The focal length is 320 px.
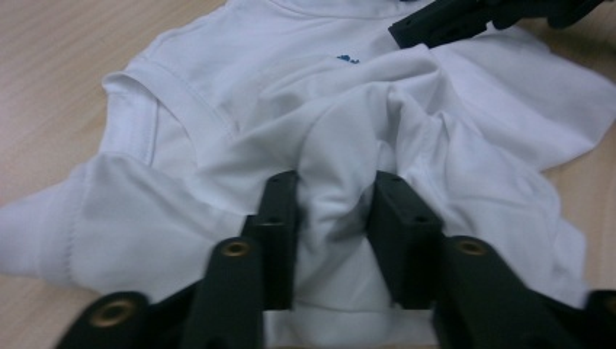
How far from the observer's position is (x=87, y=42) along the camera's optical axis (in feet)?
0.572

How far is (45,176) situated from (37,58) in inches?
2.96

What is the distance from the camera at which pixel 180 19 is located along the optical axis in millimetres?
193

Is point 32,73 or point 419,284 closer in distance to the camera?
point 419,284

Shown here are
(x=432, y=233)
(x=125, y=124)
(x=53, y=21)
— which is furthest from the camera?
(x=53, y=21)

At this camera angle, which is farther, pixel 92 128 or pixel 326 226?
pixel 92 128

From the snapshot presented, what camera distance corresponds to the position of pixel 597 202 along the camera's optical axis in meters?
0.155

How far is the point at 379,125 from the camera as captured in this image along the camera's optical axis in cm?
11.1

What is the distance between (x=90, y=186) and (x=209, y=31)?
0.122 m

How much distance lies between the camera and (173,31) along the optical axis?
0.590 ft

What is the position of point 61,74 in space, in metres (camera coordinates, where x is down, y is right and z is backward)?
(-0.052, -0.127, -0.162)

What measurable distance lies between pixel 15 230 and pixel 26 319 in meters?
0.038

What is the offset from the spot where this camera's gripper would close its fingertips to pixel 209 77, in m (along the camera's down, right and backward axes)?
(-0.059, -0.062, -0.053)

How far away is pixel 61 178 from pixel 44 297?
55 millimetres

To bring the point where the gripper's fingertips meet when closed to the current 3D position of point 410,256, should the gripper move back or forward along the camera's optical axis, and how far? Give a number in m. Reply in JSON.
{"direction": "back", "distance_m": 0.041}

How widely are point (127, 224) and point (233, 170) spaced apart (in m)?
0.037

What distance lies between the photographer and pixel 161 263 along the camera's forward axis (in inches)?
3.72

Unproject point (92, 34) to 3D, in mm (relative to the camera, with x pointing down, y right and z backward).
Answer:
(-80, -123, -178)

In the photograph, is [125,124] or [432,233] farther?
[125,124]

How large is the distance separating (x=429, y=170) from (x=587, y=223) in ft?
0.357

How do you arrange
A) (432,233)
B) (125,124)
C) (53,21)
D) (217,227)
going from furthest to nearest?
1. (53,21)
2. (125,124)
3. (217,227)
4. (432,233)

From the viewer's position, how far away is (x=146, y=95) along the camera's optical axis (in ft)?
0.513

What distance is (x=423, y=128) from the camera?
0.107m

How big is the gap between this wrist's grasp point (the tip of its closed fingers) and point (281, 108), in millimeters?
40

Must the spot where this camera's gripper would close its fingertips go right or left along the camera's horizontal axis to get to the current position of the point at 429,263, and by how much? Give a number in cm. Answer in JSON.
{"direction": "right", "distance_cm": 1.9}

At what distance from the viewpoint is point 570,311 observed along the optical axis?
61 millimetres

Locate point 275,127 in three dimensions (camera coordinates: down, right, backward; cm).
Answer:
(-1.6, -1.1, -10.7)
